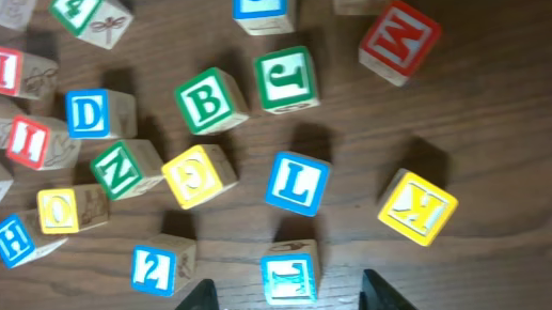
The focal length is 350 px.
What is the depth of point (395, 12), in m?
0.176
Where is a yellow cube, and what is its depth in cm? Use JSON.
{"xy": [199, 173], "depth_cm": 20.6}
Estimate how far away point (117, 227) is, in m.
0.256
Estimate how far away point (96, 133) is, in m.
0.218
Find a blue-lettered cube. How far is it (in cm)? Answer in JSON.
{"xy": [300, 173], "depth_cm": 19.3}
